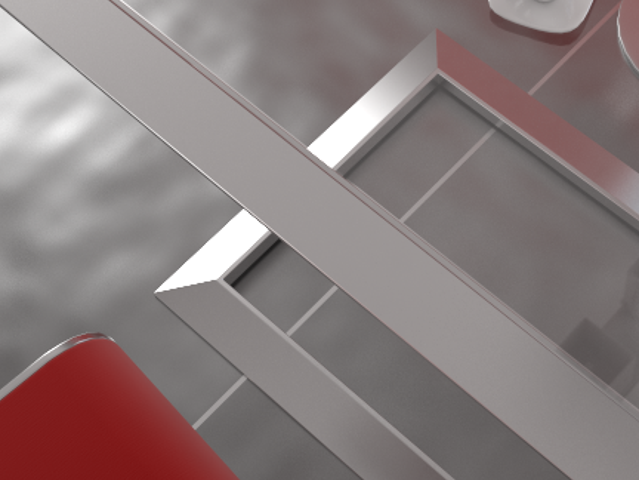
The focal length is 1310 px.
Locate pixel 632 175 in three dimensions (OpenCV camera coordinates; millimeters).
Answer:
(343, -71, 1413)

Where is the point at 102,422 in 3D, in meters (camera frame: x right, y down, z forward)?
(-0.26, 0.22, 1.65)

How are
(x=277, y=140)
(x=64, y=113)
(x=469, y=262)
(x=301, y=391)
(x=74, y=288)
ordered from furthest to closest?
(x=64, y=113)
(x=74, y=288)
(x=301, y=391)
(x=277, y=140)
(x=469, y=262)

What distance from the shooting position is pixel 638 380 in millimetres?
1307

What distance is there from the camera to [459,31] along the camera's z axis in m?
1.53

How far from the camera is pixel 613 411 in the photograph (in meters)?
1.30

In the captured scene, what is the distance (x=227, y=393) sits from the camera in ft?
8.04

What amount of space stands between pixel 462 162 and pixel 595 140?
0.15 m

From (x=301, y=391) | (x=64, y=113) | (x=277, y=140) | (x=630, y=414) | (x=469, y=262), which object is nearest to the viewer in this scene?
(x=630, y=414)

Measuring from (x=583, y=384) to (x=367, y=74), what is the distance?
0.45m

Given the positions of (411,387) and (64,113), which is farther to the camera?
(64,113)

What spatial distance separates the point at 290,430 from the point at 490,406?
44.0 inches

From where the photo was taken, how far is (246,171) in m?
1.48

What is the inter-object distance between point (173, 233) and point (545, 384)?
1.40 meters

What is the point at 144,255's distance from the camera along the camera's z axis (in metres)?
2.61

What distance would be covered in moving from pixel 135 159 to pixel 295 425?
0.67 metres

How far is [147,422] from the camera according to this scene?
1.66 m

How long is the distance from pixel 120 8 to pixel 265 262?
1.01 m

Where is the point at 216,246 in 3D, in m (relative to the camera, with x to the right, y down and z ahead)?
(-0.19, 0.01, 2.57)

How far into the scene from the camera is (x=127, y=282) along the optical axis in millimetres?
2584

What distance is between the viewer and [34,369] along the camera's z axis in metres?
1.70

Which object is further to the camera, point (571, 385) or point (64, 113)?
point (64, 113)

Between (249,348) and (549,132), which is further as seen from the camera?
(249,348)
